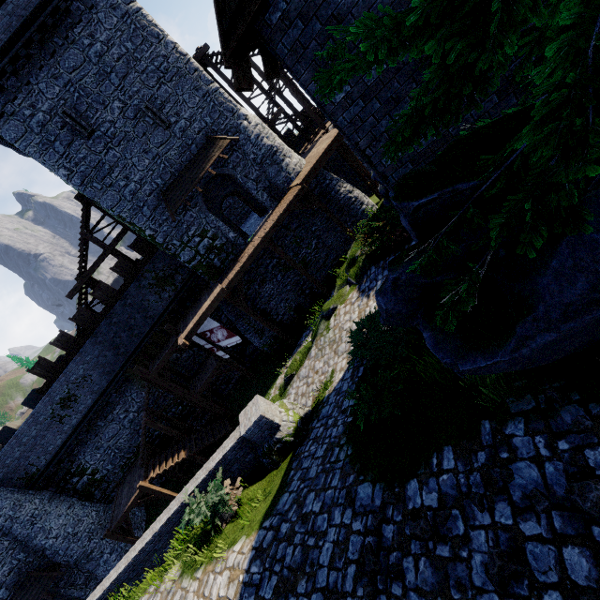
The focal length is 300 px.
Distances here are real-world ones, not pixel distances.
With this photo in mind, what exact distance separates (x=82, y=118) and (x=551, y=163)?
2085cm

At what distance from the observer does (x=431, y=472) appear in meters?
4.79

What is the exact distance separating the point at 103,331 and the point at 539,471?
2238 cm

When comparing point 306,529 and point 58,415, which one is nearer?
point 306,529

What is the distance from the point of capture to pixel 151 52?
16.3 m

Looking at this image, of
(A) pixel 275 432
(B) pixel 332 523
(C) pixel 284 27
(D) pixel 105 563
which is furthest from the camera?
(D) pixel 105 563

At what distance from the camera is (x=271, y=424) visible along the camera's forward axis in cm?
951

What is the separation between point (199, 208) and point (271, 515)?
16810mm

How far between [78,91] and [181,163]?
570 cm

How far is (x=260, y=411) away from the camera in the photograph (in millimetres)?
9406

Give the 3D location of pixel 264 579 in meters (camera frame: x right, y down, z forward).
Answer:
(-0.69, 5.48, 5.88)

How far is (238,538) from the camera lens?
7254mm

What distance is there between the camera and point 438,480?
4.63m

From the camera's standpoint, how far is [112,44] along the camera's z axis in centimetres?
1572

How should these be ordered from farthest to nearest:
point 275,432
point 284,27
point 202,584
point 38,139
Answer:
point 38,139, point 275,432, point 202,584, point 284,27

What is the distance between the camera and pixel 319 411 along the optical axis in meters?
10.1

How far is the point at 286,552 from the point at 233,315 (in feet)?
49.5

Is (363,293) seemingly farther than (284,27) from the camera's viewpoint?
Yes

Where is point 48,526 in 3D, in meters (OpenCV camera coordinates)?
(-15.08, 13.56, 17.97)

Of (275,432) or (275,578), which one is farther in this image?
(275,432)

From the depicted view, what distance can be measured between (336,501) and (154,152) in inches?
755

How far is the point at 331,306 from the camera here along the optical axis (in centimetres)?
1379

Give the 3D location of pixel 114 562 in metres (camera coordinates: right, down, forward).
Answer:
(-11.77, 16.65, 19.06)
